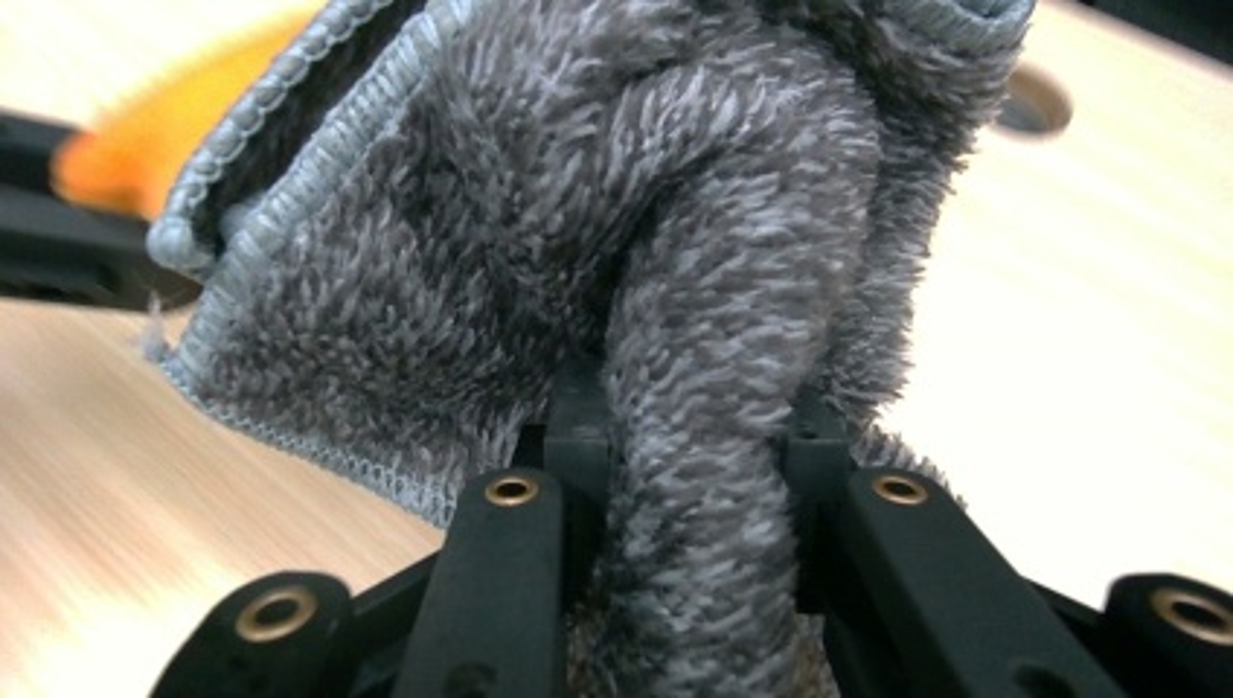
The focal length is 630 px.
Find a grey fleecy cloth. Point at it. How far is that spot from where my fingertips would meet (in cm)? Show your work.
Where the fingertips would meet: pixel (665, 385), depth ≈ 11.2 cm
Grey fleecy cloth: pixel (507, 184), depth ≈ 8.0 cm
Ahead = object depth − fingertip depth = 8.0 − 11.2 = -3.2 cm
Right of the fingertips ≈ -2.2 cm
Down from the fingertips ≈ -2.7 cm
Distance = √(ahead² + right² + down²) = √((-3.2)² + (-2.2)² + (-2.7)²) = 4.7 cm
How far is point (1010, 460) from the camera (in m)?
0.211
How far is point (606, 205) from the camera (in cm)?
8.1
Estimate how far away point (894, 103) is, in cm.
8.5
